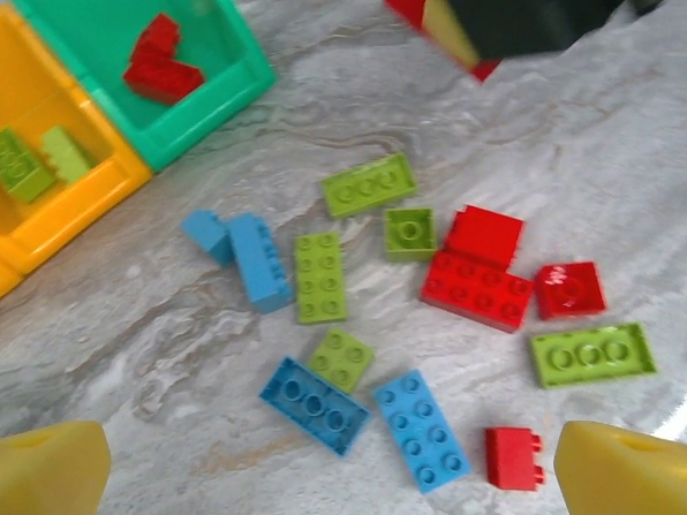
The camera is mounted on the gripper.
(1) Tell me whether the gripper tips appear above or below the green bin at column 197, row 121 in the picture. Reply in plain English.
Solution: The gripper tips appear below the green bin at column 197, row 121 in the picture.
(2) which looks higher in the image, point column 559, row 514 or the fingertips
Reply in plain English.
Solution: The fingertips are higher in the image.
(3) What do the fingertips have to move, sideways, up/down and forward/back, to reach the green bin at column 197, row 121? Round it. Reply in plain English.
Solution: Relative to the gripper's fingertips, the green bin is positioned 10 centimeters left, 3 centimeters up and 29 centimeters forward.
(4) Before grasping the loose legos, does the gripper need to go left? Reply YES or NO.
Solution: NO
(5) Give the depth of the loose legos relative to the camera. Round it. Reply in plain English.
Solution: Relative to the camera, the loose legos sits at a depth of 29 centimeters.
